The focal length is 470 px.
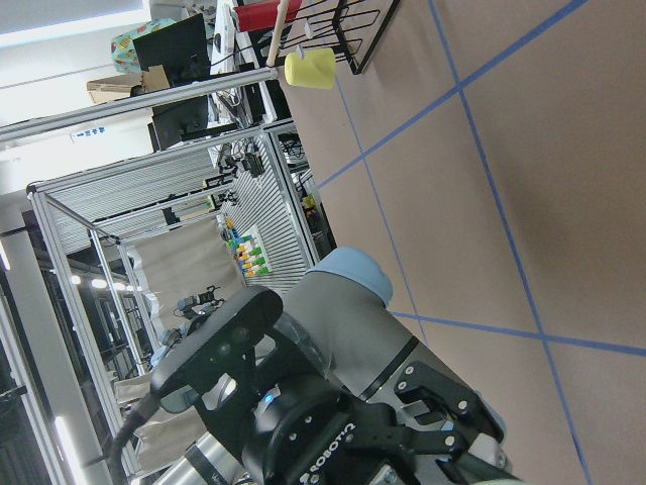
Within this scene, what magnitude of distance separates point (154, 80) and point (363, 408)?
2143mm

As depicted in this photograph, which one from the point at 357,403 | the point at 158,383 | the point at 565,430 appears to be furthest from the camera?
the point at 565,430

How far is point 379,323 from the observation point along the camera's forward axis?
41.8 centimetres

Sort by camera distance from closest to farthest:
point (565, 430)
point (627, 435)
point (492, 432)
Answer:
point (492, 432) → point (627, 435) → point (565, 430)

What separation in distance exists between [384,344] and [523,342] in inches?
17.96

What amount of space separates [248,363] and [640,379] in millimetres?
526

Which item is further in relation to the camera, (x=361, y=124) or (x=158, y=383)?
(x=361, y=124)

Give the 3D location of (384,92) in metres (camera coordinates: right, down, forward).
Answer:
(0.119, -0.290, 0.909)

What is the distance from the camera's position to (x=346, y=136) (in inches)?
44.85

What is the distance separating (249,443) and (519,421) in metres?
0.72

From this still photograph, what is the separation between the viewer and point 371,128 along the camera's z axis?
1.00 metres

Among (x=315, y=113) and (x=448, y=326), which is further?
(x=315, y=113)

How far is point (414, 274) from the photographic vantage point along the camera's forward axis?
1048 millimetres

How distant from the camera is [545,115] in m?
0.57

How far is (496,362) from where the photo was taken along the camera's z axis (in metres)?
0.86

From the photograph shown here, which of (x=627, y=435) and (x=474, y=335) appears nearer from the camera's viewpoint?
(x=627, y=435)

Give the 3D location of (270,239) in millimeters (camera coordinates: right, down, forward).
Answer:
(-297, -5, 2606)

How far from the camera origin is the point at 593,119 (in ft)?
1.70

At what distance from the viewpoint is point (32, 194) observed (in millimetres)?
1959

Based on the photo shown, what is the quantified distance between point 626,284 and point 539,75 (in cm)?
27.0

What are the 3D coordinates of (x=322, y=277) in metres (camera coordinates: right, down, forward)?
(-0.001, 0.035, 0.447)

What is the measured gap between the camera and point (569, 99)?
53.5 cm

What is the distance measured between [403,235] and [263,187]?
4.660ft
